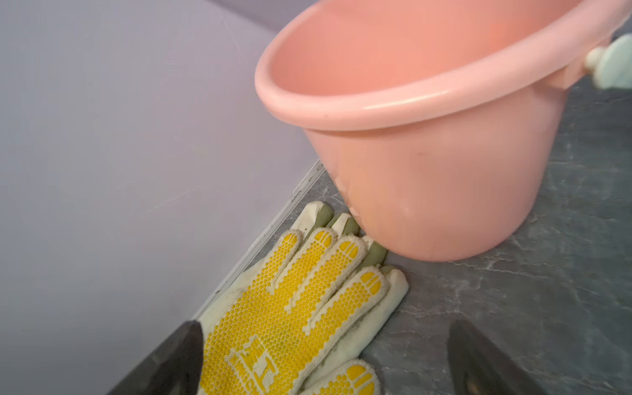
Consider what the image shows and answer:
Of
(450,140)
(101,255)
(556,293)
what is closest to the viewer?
(450,140)

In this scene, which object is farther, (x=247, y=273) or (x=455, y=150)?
(x=247, y=273)

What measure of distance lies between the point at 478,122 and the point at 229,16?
287 millimetres

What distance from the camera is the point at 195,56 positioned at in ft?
0.94

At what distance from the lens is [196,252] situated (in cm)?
34.4

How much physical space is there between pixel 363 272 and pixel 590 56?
0.641 ft

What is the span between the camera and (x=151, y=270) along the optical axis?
0.32 m

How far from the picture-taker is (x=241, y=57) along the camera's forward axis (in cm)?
32.1

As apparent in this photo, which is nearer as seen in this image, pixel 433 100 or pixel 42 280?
pixel 433 100

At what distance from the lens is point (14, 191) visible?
0.23 meters

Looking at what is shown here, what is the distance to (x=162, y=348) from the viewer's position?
3.29 inches

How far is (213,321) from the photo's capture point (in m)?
0.26

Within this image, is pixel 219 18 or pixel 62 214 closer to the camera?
pixel 62 214

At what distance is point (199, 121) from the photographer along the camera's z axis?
30.8 centimetres

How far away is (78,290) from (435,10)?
1.349ft

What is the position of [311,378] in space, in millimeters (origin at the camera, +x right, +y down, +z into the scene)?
(-3, 130, 227)

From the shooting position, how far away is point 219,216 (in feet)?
1.16

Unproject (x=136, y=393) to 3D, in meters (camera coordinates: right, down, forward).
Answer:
(-0.042, 0.043, 0.070)

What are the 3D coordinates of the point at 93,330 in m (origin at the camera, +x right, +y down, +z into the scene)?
(-0.222, 0.124, 0.292)

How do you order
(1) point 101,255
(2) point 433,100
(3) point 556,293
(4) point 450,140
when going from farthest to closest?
(1) point 101,255 > (3) point 556,293 > (4) point 450,140 > (2) point 433,100

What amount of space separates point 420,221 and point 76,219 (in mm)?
296
